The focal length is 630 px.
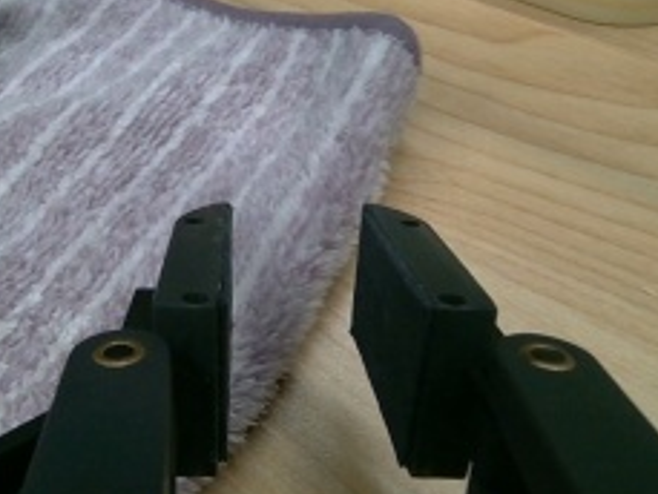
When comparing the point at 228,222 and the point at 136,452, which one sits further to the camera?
the point at 228,222

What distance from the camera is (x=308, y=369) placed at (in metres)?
0.125

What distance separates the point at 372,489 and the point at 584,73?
5.05 inches

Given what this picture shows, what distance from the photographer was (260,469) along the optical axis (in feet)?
0.388

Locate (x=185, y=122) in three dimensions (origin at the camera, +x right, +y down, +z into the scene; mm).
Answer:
(-38, -33, 160)

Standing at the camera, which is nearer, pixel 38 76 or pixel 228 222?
pixel 228 222

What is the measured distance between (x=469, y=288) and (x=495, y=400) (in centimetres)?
1.4

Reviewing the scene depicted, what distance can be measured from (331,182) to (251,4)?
0.316 feet

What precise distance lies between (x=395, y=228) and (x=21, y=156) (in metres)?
0.108

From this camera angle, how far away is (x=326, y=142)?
0.483 feet

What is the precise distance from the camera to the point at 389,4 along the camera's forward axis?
199 millimetres

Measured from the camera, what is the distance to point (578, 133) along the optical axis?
16.8 cm

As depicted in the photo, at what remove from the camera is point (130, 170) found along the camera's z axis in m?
0.151

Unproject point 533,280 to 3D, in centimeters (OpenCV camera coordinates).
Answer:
(4.4, 0.7, 14.3)

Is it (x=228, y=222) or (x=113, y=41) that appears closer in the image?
(x=228, y=222)

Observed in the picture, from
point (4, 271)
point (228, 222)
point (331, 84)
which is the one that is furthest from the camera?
point (331, 84)

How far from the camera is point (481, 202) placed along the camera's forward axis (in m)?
0.155

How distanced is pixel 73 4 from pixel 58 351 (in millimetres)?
122

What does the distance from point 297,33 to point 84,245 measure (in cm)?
8.6

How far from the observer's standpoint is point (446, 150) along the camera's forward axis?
0.539 feet

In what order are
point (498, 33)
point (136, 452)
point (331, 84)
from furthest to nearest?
point (498, 33), point (331, 84), point (136, 452)

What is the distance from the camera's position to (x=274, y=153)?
0.499ft

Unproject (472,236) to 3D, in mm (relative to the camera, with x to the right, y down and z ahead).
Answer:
(32, -2, 150)
